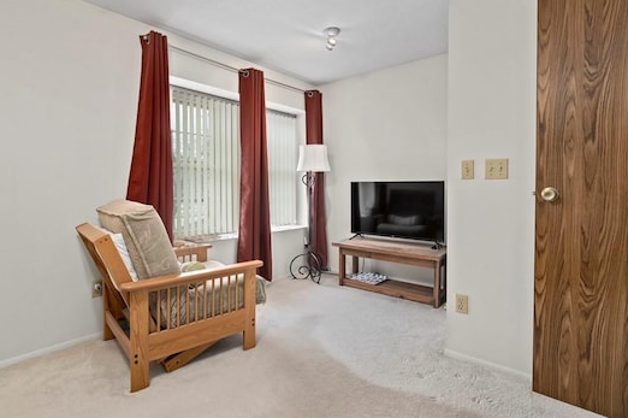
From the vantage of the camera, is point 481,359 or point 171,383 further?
point 481,359

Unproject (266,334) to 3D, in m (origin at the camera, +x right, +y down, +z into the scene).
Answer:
(-0.36, 0.90, 2.53)

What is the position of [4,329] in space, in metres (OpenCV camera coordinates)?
(-1.88, 0.73, 1.98)

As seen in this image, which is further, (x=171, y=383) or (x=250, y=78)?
(x=250, y=78)

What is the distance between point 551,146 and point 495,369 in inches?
51.2

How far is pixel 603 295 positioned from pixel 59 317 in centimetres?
309

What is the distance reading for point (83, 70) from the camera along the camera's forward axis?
7.31 feet

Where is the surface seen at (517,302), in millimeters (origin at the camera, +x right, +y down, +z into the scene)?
(1145, 526, 2101)

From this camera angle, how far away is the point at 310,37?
295cm

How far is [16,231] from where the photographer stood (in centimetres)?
199

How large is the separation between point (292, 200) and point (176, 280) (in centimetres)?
277

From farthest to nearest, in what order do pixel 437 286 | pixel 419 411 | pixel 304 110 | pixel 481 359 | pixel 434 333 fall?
pixel 304 110, pixel 437 286, pixel 434 333, pixel 481 359, pixel 419 411

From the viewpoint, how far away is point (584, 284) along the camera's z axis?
5.89ft

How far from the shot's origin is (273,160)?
422 centimetres

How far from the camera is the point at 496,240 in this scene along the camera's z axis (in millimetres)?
2150

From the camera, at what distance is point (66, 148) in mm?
2182

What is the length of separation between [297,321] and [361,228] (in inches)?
60.1

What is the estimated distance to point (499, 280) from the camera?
215 centimetres

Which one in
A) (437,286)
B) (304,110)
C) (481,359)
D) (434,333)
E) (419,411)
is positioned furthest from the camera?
(304,110)

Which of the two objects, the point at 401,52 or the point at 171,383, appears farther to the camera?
the point at 401,52

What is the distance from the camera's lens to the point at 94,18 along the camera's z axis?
226 centimetres

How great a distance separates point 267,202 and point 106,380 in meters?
2.12

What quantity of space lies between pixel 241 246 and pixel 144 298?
68.0 inches
